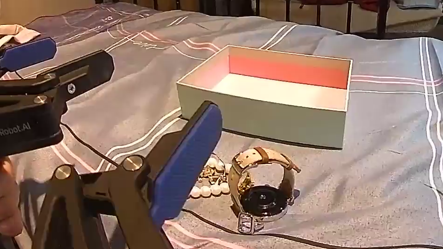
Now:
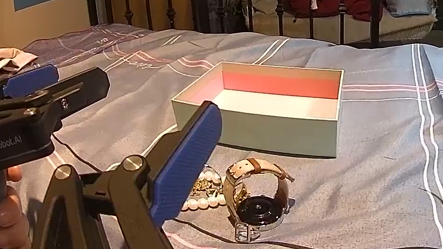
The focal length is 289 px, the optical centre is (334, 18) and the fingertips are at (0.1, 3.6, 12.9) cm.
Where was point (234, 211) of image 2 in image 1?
[237, 200]
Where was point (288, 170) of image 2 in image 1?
[294, 160]
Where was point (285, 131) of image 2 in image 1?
[292, 119]
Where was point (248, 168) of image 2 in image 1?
[255, 157]
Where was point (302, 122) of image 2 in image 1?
[309, 111]
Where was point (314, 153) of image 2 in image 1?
[321, 144]
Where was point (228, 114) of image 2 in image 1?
[233, 100]
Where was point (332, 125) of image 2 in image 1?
[340, 116]
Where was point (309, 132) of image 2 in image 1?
[316, 121]
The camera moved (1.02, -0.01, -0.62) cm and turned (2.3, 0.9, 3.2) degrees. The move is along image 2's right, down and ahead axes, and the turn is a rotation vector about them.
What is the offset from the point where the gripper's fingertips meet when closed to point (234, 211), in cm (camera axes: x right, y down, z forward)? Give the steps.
Same point in image 1: (237, 200)
Lens distortion: too large to triangulate
Depth by eye: about 17.9 cm
Right of the camera: about -7.9 cm
Down from the camera: about 15.1 cm
Offset = (right, down, depth) - fingertips = (-7.9, 15.1, 17.9) - (0.1, 3.6, 12.9) = (-8.0, 11.5, 5.0) cm
Between the fingers? no
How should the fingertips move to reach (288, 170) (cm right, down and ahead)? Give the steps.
Same point in image 1: (294, 160)
Lens distortion: too large to triangulate
Depth by eye: about 26.1 cm
Right of the camera: about -4.7 cm
Down from the camera: about 15.4 cm
Offset = (right, down, depth) - fingertips = (-4.7, 15.4, 26.1) - (0.1, 3.6, 12.9) = (-4.8, 11.8, 13.2) cm
Between the fingers? no
